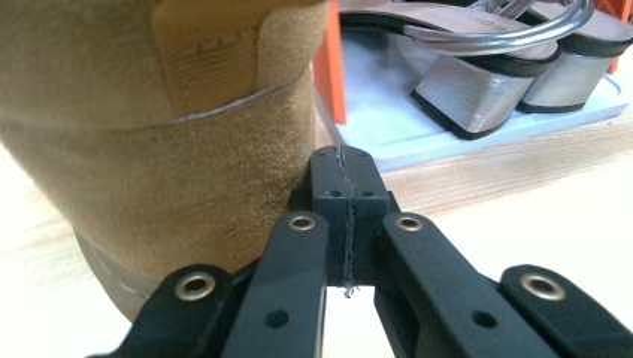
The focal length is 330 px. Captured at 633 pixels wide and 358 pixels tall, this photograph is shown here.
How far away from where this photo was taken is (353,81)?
0.719 ft

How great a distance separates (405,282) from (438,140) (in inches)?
5.72

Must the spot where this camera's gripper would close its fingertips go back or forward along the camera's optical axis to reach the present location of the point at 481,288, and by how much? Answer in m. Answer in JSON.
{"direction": "back", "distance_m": 0.051}

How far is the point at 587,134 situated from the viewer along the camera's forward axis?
8.94 inches

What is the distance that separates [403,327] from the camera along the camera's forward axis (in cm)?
7.2

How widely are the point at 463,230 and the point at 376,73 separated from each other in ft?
0.397

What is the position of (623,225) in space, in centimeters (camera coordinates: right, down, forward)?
(17.5, 2.7, 18.4)

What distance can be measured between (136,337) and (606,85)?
33.4cm

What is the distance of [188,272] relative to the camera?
64 millimetres

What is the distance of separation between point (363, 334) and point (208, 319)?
0.101 meters

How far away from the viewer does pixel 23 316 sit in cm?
12.6

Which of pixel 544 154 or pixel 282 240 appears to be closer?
pixel 282 240

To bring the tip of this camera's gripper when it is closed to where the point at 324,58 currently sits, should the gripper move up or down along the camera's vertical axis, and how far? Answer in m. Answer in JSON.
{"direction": "up", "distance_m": 0.063}

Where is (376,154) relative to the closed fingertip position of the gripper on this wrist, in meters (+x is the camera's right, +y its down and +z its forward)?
(0.029, -0.009, 0.073)

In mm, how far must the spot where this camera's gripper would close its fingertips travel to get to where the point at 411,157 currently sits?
94

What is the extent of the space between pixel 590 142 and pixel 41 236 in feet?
1.074

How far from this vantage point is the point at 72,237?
0.146 m

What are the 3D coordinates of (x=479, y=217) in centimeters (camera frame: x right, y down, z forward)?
(9.0, 2.1, 17.7)

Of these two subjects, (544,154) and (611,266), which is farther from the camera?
(544,154)

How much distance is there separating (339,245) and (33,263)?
13.8cm

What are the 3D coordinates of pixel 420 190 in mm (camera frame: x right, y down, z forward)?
(59, 6, 183)

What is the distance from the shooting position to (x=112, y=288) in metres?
0.127

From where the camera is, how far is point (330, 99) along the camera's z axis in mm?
186

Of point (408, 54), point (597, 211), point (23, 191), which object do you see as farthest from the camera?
point (408, 54)

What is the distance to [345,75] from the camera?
222 millimetres

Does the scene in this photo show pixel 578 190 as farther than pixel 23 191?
Yes

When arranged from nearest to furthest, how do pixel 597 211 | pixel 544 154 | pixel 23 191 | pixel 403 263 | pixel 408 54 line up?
1. pixel 403 263
2. pixel 23 191
3. pixel 597 211
4. pixel 544 154
5. pixel 408 54
